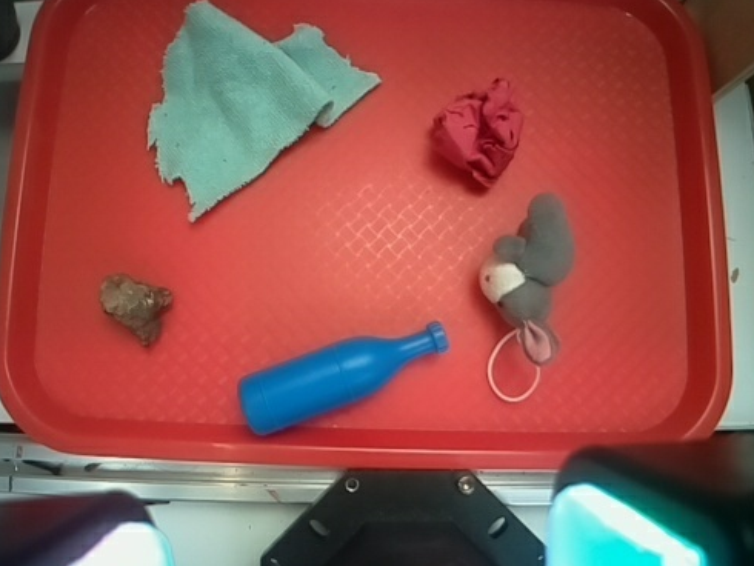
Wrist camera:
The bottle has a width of 3.0 cm.
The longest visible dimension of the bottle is 10.9 cm.
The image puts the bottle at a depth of 25.0 cm.
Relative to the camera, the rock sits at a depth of 25.3 cm.
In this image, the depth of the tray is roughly 28.5 cm.
